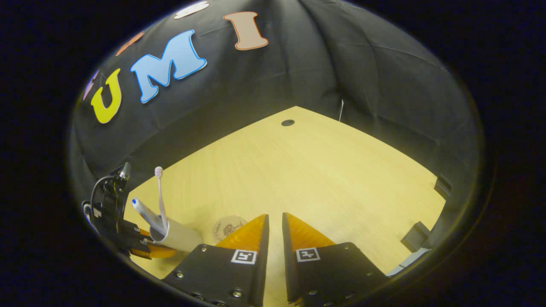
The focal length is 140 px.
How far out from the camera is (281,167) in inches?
12.62

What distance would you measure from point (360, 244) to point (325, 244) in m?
0.128

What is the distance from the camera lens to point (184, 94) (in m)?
0.397

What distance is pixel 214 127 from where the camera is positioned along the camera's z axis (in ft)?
1.774

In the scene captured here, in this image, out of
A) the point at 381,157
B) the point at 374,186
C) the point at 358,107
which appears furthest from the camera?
the point at 358,107

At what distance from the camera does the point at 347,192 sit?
0.216 metres

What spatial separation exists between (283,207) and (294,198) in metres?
0.029

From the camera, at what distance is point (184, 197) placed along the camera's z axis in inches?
12.62

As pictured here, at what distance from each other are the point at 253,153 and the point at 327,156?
21.4 cm

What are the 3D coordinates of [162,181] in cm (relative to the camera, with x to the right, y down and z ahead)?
(-47.0, 11.5, 42.4)

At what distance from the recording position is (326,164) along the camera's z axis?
0.288 meters

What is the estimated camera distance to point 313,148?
1.134 ft

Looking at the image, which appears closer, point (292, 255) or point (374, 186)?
point (292, 255)

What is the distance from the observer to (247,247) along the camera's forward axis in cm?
7.7

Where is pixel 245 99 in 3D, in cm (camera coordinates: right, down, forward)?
(-12.3, -27.8, 53.3)

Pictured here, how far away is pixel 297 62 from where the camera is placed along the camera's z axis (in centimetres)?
48.7

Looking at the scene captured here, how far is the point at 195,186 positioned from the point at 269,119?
442 millimetres

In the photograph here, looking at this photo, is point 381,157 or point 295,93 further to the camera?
point 295,93

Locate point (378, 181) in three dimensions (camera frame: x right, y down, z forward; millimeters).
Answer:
(207, 55, 211)

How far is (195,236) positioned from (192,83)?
564 mm

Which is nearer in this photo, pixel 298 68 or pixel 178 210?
pixel 178 210

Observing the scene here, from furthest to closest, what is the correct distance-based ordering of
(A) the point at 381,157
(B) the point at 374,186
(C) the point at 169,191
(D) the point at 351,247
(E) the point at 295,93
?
(E) the point at 295,93 → (C) the point at 169,191 → (A) the point at 381,157 → (B) the point at 374,186 → (D) the point at 351,247

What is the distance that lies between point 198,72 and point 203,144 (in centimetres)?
36.3
